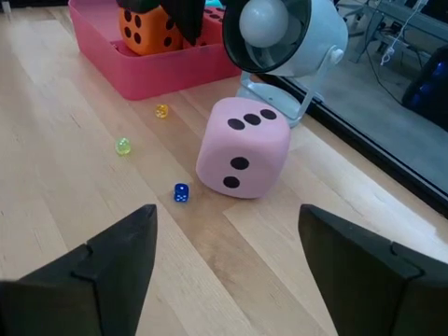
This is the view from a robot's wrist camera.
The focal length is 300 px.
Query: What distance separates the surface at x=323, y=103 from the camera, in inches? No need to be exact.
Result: 19 inches
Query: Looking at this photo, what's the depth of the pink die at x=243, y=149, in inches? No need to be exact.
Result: 11 inches
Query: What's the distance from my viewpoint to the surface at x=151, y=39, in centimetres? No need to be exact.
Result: 46 centimetres
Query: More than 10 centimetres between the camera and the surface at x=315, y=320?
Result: yes
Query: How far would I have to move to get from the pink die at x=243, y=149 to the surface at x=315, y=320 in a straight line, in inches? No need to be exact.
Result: 6 inches
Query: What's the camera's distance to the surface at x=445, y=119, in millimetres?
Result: 2392 millimetres
